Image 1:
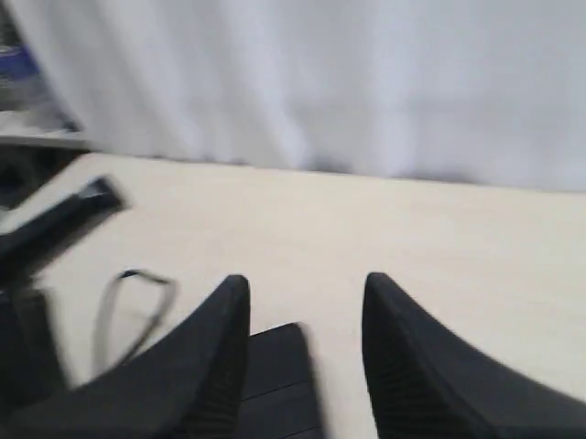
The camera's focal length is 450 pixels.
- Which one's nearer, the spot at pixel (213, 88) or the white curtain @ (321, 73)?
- The white curtain @ (321, 73).
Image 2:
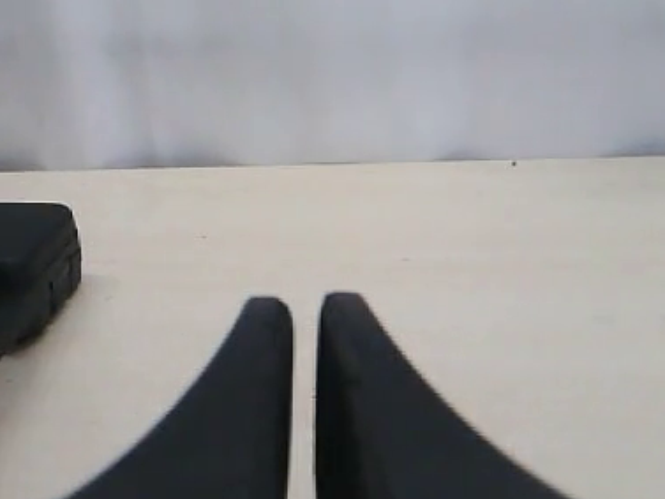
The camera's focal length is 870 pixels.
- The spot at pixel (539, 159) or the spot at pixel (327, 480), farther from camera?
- The spot at pixel (539, 159).
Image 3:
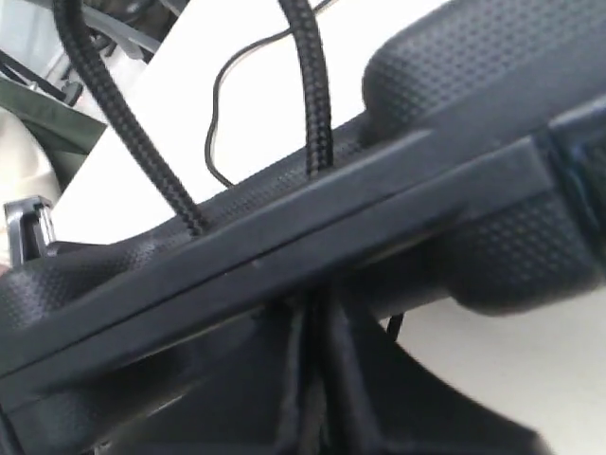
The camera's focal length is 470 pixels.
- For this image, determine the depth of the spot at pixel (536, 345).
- 234 mm.
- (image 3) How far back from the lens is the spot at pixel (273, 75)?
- 500 mm.
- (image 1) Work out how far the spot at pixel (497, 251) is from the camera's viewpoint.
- 506 mm.
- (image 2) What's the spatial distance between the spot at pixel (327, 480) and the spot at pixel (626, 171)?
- 647 mm.
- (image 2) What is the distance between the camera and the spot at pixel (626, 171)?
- 705 mm.
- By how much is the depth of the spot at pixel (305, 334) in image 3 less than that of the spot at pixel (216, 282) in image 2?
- 473 mm.
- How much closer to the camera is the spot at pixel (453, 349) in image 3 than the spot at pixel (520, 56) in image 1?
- 211 mm.
